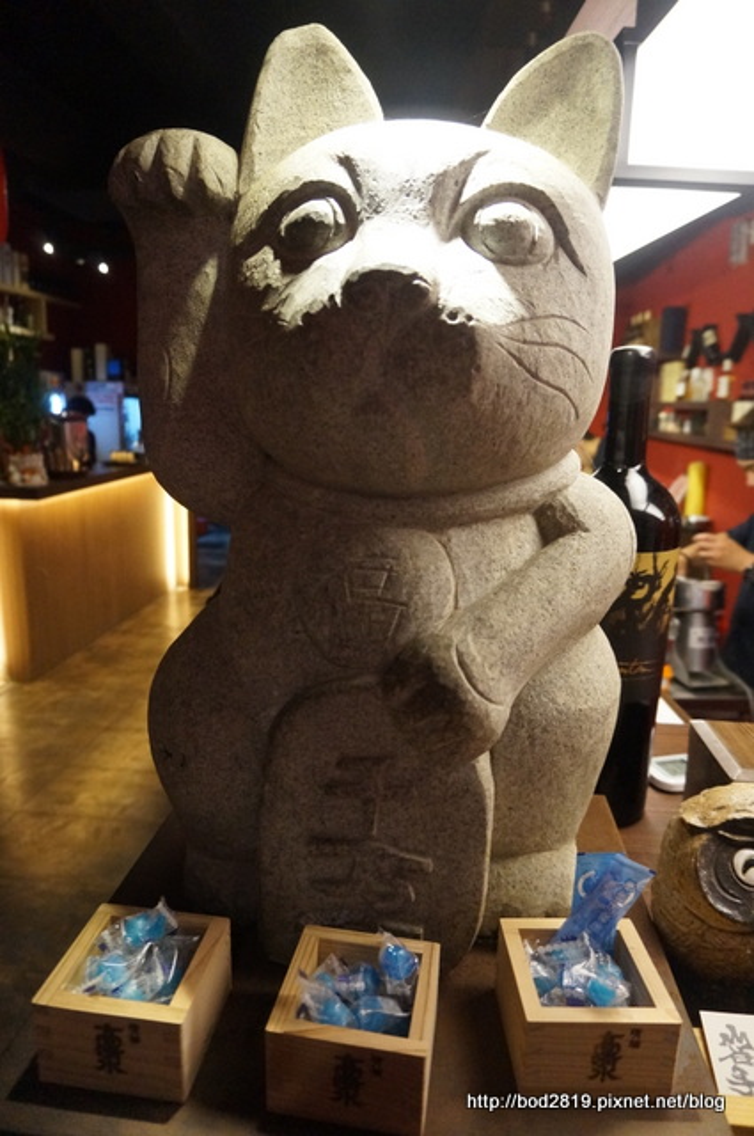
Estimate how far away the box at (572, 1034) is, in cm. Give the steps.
Edges: (498, 1008), (678, 1008)
Physical span ≈ 10.9 cm
Span in pixels = 678 − 498 = 180 px
Focal length ≈ 760 px
Depth = focal length × physical span ÷ span in pixels = 760 × 10.9 ÷ 180 = 46.0 cm
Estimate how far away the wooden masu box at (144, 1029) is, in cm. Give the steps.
Edges: (129, 907), (129, 1097)
Physical span ≈ 11.4 cm
Span in pixels = 1097 − 907 = 190 px
Depth = focal length × physical span ÷ span in pixels = 760 × 11.4 ÷ 190 = 45.6 cm
